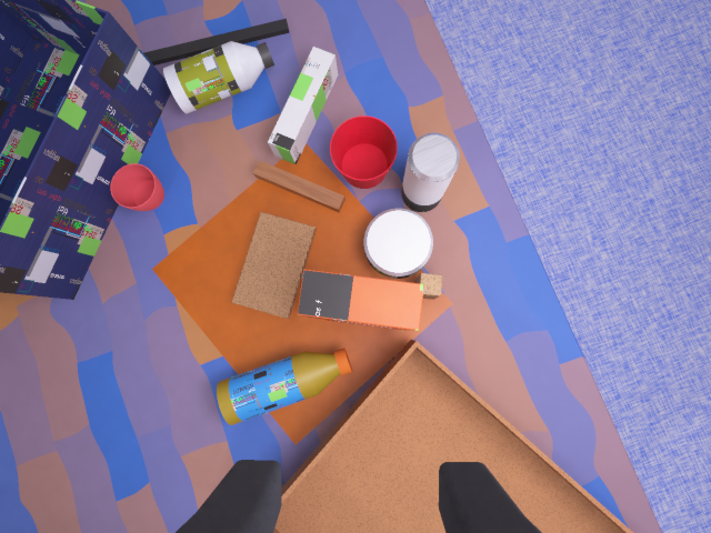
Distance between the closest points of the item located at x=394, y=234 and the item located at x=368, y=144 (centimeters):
3.7
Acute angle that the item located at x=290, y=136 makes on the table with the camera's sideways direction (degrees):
66
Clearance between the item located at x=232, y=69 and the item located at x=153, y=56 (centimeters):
2.5
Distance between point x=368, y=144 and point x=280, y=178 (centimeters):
12.4
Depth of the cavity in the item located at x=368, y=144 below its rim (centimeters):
6.0
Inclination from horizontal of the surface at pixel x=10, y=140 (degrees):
0
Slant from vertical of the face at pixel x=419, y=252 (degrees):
90
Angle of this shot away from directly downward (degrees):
8
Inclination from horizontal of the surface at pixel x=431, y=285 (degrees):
0
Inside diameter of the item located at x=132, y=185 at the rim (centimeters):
5.5
